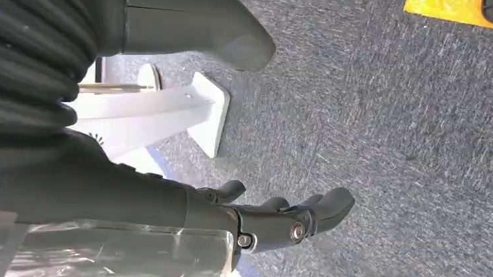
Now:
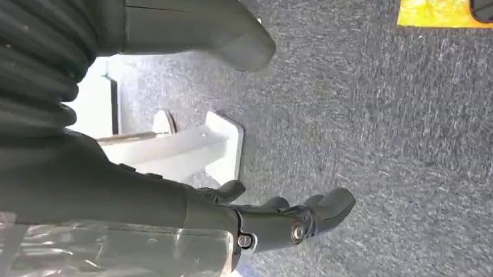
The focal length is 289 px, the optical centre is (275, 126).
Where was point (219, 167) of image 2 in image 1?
[201, 130]
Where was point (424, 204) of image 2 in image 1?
[398, 196]
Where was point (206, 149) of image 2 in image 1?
[190, 110]
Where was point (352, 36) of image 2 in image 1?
[355, 16]
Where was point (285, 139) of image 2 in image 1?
[271, 112]
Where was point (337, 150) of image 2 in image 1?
[322, 131]
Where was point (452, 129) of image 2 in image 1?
[438, 127]
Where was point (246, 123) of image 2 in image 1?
[234, 89]
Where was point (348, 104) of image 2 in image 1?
[340, 86]
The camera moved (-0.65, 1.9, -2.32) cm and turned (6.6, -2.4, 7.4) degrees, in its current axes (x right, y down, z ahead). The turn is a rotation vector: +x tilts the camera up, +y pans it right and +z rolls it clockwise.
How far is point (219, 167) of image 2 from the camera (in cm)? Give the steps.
Match in image 1: (201, 130)
Lens distortion: small
With the camera's turn undone = (201, 130) rotated by (-6.6, 2.4, -7.4) degrees = (216, 172)
Parallax in y = 172 − 167 = 5 px, too small to triangulate
Depth by eye ≈ 133.8 cm
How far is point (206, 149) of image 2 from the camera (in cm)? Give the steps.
Match in image 1: (190, 110)
Lens distortion: small
With the camera's turn undone = (190, 110) rotated by (-6.6, 2.4, -7.4) degrees = (204, 153)
Parallax in y = 153 − 149 = 4 px, too small to triangulate
Depth by eye ≈ 119.5 cm
